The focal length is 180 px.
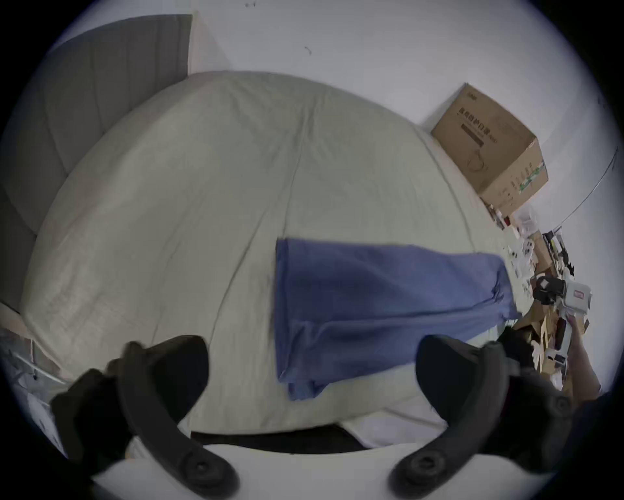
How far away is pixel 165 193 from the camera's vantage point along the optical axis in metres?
0.184

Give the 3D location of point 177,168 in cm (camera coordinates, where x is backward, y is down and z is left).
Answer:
(-20.6, -12.0, 19.7)

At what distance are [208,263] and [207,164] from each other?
15.8 cm

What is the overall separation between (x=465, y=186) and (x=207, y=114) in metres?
0.957

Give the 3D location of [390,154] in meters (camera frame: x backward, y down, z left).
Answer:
(-0.414, -0.251, -0.204)

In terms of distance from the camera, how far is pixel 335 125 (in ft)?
1.314

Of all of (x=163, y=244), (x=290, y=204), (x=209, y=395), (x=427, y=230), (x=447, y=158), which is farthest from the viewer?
(x=447, y=158)

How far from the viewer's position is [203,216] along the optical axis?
0.189 metres

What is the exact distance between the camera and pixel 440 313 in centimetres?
22.1

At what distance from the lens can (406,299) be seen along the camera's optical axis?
21.1 cm

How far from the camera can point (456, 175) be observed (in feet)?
2.023

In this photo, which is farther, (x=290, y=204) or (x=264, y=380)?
(x=290, y=204)

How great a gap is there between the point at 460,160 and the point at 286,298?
1232 mm

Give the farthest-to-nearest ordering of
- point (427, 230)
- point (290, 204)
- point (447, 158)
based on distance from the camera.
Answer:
1. point (447, 158)
2. point (427, 230)
3. point (290, 204)

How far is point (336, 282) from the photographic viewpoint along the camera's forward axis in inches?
7.80

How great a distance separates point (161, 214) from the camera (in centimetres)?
17.1

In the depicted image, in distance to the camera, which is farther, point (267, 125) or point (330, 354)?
point (267, 125)

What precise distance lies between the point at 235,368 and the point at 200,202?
0.611ft

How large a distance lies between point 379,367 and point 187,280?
0.219 m

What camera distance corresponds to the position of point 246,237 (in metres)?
0.194

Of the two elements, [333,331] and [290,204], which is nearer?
[333,331]

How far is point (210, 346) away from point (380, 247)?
23.1 centimetres

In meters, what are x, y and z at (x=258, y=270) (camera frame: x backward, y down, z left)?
(-0.182, 0.020, 0.055)
